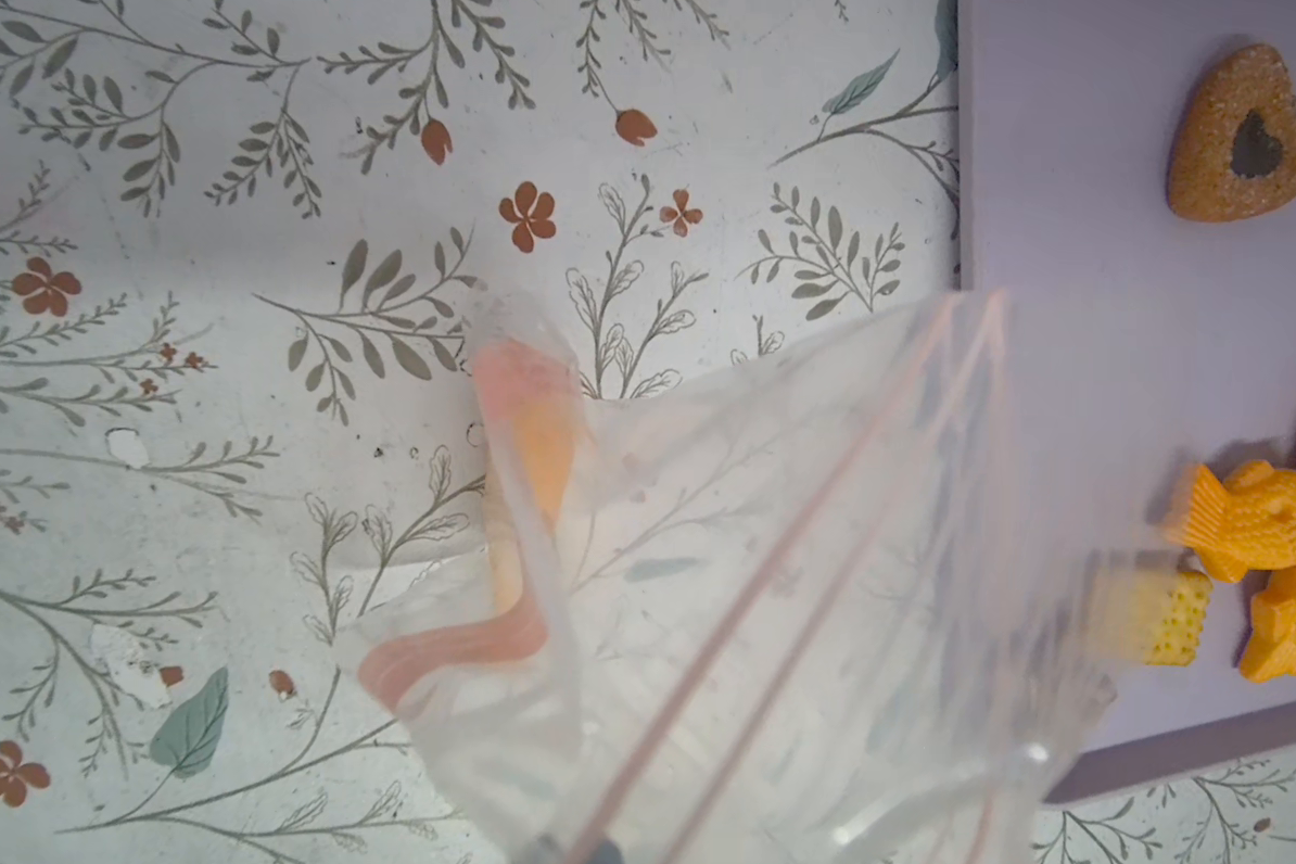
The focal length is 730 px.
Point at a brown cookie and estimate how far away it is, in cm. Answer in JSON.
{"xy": [1245, 157], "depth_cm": 22.8}
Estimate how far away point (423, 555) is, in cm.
21.3
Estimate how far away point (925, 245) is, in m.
0.226
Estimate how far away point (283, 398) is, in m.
0.200
